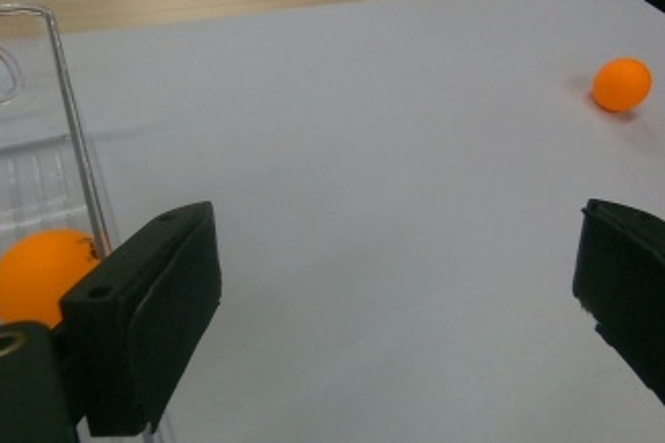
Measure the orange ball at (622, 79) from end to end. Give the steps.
Real size ~ 4.0 cm
Endpoints: (622, 58), (622, 111)
Apparent size = 111 - 58 = 53 px
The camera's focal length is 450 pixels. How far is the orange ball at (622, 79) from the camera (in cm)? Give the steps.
Depth = focal length * real size / apparent size = 450 * 4.0 / 53 = 34.0 cm
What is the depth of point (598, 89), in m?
0.35
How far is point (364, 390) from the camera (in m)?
0.18
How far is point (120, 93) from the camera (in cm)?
27.0
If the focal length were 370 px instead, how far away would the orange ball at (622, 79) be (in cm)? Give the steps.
Depth = focal length * real size / apparent size = 370 * 4.0 / 53 = 27.9 cm
